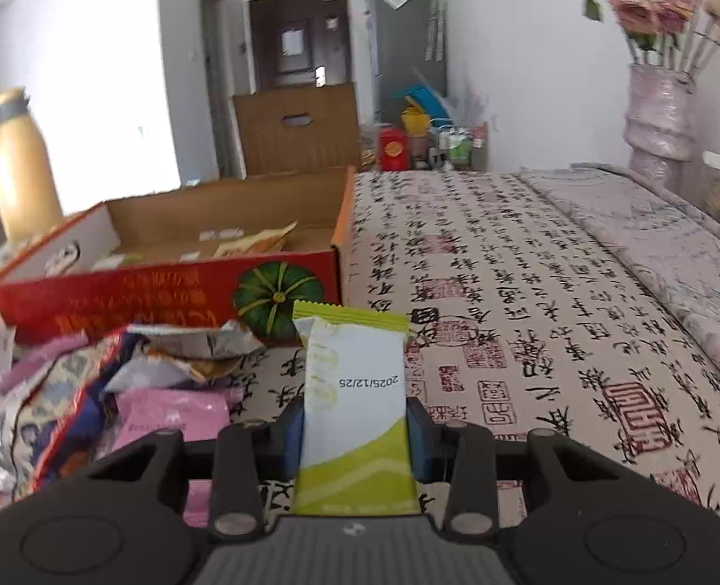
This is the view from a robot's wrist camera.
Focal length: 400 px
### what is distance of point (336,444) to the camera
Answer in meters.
It's about 0.103 m away.

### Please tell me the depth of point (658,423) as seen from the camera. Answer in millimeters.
The camera is 175 mm from point (658,423).

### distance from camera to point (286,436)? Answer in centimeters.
I'd estimate 9.4 cm.

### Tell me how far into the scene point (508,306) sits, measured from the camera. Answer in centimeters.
29.2 cm, roughly.

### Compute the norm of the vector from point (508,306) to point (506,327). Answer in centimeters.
2.7 cm

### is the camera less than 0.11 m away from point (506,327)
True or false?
False

